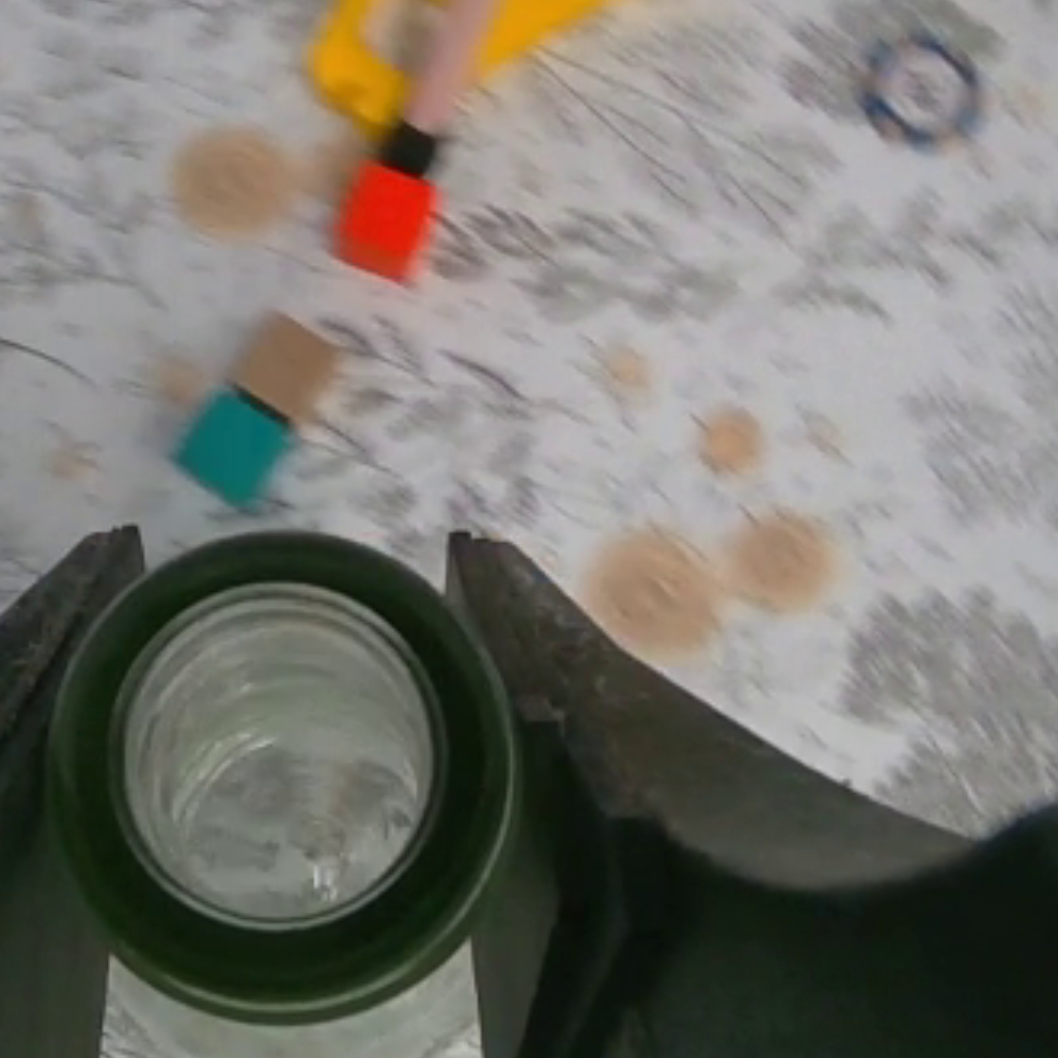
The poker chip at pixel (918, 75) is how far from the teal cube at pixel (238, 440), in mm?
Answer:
256 mm
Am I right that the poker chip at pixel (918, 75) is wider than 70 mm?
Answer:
Nope
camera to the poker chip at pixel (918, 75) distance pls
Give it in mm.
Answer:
451 mm
